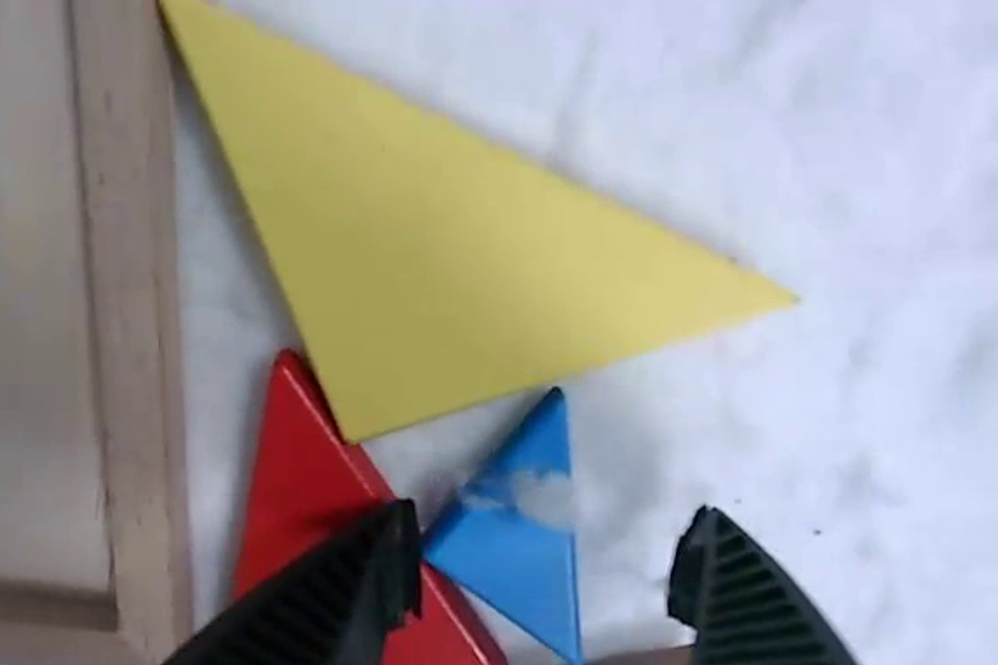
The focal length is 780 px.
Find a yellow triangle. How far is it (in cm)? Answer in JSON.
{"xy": [441, 256], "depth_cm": 11.1}
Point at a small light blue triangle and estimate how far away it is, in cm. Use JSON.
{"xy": [526, 526], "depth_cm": 12.4}
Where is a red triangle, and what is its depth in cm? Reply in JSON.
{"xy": [302, 476], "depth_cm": 12.4}
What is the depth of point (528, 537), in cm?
12.5
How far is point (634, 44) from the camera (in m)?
0.11
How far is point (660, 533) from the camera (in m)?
0.13
